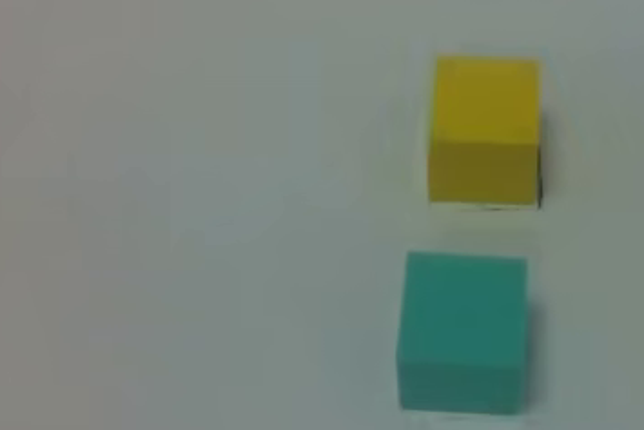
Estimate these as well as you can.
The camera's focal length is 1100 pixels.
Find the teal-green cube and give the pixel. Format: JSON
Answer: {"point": [463, 332]}
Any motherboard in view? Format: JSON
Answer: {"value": false}
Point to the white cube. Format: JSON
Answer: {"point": null}
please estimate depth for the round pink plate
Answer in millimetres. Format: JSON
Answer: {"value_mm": null}
